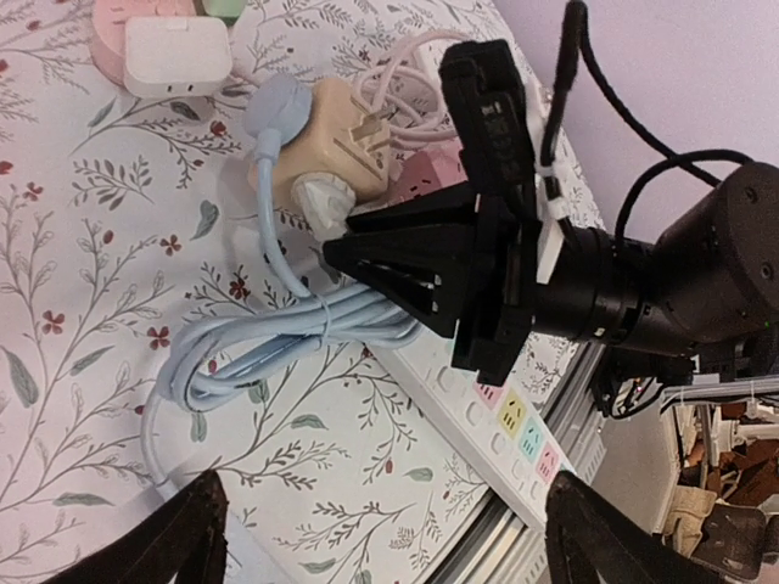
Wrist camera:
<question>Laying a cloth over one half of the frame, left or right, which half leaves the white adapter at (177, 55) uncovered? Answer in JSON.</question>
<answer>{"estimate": "right"}</answer>
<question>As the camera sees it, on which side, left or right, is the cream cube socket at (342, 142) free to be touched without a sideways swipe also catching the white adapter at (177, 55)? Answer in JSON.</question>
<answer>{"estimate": "right"}</answer>
